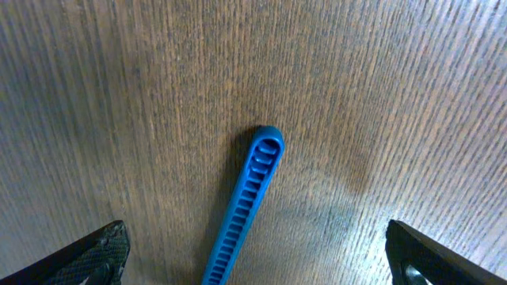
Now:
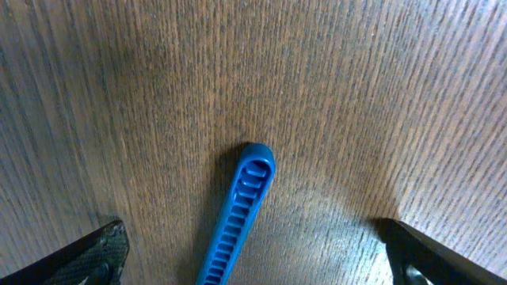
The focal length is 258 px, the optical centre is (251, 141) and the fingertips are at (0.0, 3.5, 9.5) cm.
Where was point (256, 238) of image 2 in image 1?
[265, 214]
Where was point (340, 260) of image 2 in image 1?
[341, 237]
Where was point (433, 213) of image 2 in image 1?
[426, 193]
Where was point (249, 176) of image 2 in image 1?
[261, 154]
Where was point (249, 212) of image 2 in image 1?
[260, 186]
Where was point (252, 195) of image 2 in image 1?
[263, 171]
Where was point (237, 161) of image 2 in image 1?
[250, 141]
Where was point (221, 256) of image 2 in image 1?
[234, 228]
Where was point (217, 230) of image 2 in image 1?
[232, 204]
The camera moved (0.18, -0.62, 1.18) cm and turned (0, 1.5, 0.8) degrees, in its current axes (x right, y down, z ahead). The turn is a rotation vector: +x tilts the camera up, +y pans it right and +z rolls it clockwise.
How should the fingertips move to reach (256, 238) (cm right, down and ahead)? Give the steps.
Same point in image 1: (265, 214)
Lens distortion: small
Without the rotation = (265, 214) rotated by (0, -1.5, -0.8) degrees = (259, 214)
Disparity in y = 214 − 238 = -24 px
Pixels from centre = 214 − 141 = 73 px
Depth = (focal length × move down − pixels from centre × move ahead) ÷ disparity = (258 × (-0.62) − 73 × 1.18) ÷ (-24) = (-159.96 − 86.14) ÷ (-24) = -246.1 ÷ (-24) = 10.3 cm
Right of the camera = (x − centre x) × depth ÷ focal length = (256 − 251) × 10.3 ÷ 258 = 0.2 cm
Down from the camera = (y − centre y) × depth ÷ focal length = (238 − 141) × 10.3 ÷ 258 = 3.9 cm
Offset = (right, down, depth) − fingertips = (0.2, 3.9, 10.3) − (0.0, 3.5, 9.5) = (0.2, 0.4, 0.8) cm
Would closing now pinch that exact spot? maybe
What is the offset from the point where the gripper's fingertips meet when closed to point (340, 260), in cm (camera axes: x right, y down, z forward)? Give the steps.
Same point in image 1: (341, 237)
Lens distortion: small
Without the rotation = (341, 237) rotated by (0, -1.5, -0.8) degrees = (335, 235)
Disparity in y = 235 − 260 = -25 px
Pixels from centre = 235 − 141 = 94 px
Depth = (focal length × move down − pixels from centre × move ahead) ÷ disparity = (258 × (-0.62) − 94 × 1.18) ÷ (-25) = (-159.96 − 110.92) ÷ (-25) = -270.88 ÷ (-25) = 10.8 cm
Right of the camera = (x − centre x) × depth ÷ focal length = (340 − 251) × 10.8 ÷ 258 = 3.7 cm
Down from the camera = (y − centre y) × depth ÷ focal length = (260 − 141) × 10.8 ÷ 258 = 5.0 cm
Offset = (right, down, depth) − fingertips = (3.7, 5.0, 10.8) − (0.0, 3.5, 9.5) = (3.7, 1.5, 1.3) cm
Would closing now pinch that exact spot? no
